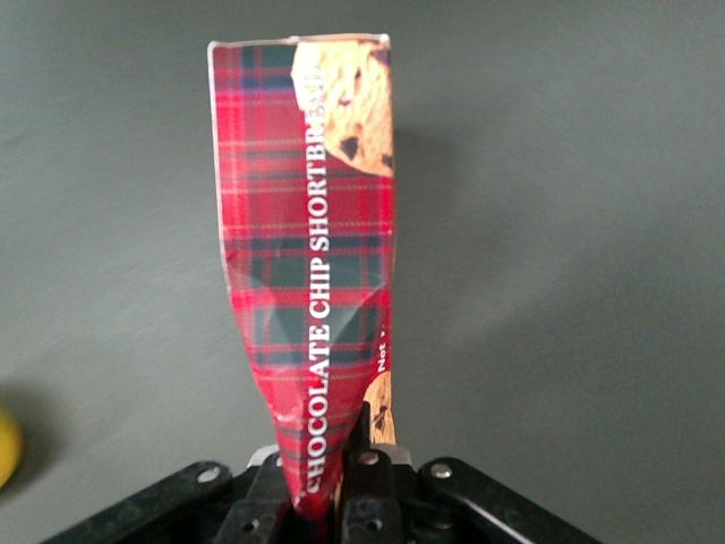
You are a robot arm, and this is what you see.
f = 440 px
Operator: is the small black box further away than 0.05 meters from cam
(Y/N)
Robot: I can't see the small black box here.
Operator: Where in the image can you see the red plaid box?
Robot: (312, 261)
